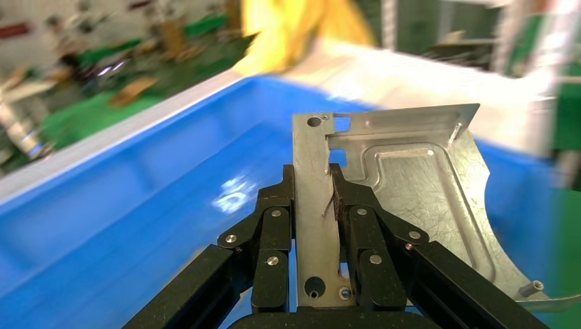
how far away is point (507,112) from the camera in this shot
Point (507,112) sits about 46.6 centimeters away.

